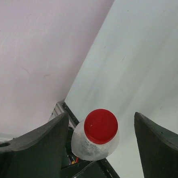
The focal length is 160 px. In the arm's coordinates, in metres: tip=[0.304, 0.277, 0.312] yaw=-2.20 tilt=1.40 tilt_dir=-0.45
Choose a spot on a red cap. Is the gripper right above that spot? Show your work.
Red cap: pixel (100, 126)
Spot straight below the gripper: (103, 116)
Offset right in the picture ≈ -0.004 m
Offset up in the picture ≈ -0.009 m
Picture right, in the arm's axes = (cos(yaw), sin(yaw)) = (cos(-2.20), sin(-2.20)) = (-0.589, -0.808)
Picture up, in the arm's axes = (-sin(yaw), cos(yaw)) = (0.808, -0.589)
Move = offset right * picture right + offset up * picture up = -0.004 * (-0.589, -0.808) + (-0.009) * (0.808, -0.589) = (-0.005, 0.009) m
New position = tip + move = (0.304, 0.277) + (-0.005, 0.009) = (0.299, 0.286) m
Length of the move = sqrt((-0.005)^2 + 0.009^2) = 0.010 m
Lined up (within 0.02 m)? 0.010 < 0.02, so yes
